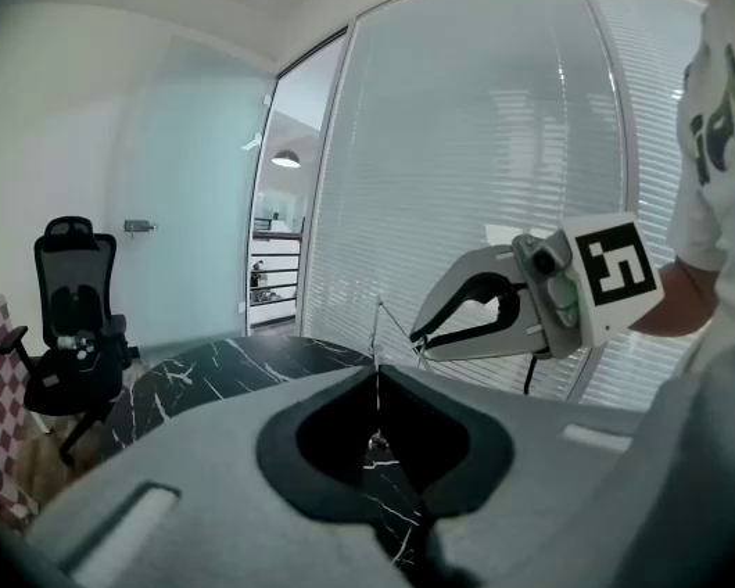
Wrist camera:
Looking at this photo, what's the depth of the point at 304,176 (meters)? 2.816 meters
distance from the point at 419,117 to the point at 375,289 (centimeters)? 63.9 centimeters
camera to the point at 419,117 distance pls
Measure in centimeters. 55.3 centimeters
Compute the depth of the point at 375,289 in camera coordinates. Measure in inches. 30.3 inches
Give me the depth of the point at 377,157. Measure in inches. 26.8 inches
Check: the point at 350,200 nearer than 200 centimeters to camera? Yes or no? yes
